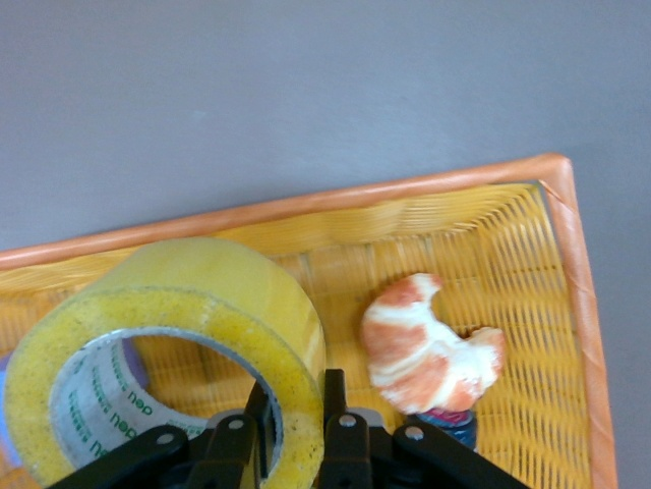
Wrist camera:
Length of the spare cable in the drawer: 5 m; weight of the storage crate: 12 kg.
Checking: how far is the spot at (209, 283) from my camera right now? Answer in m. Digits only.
0.123
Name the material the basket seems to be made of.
Woven wicker or plastic strips
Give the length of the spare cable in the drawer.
The spare cable in the drawer is 5 m long.
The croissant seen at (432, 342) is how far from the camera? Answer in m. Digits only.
0.250
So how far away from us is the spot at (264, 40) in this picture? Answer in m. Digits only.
0.267
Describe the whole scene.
A woven basket sits on a plain grey surface, with a large roll of yellowish tape and a curved orange-and-white item that looks like a shrimp or a croissant. A dark blue object is partly visible beneath the curved item, and a bit of purple shows near the tape. Black gripper fingers reach in from the bottom, with one of them at the tape roll.
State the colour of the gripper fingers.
The gripper fingers are black.
